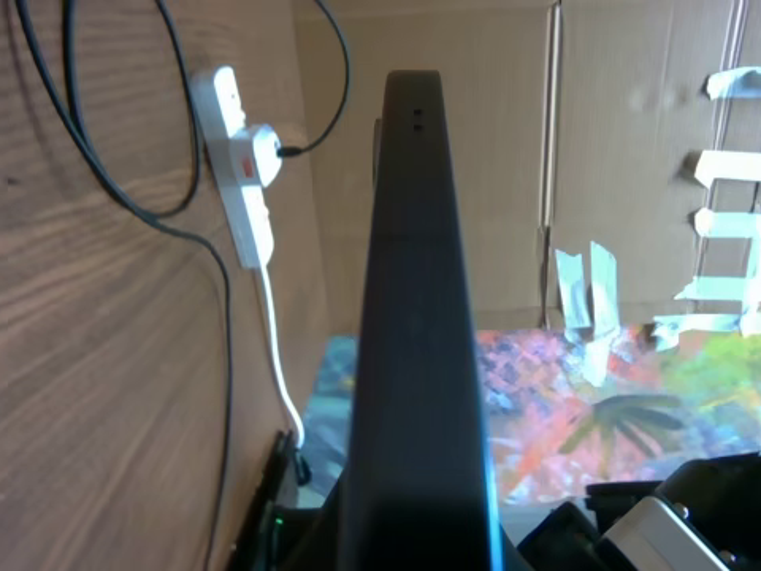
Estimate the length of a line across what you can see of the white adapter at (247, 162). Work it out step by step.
True size ~ 20.1 cm
Edge pixels: (220, 69), (272, 245)
Size in pixels = sqrt((272 - 220)**2 + (245 - 69)**2) = 184 px
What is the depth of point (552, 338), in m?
1.11
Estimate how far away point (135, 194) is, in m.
0.36
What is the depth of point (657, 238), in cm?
101.2
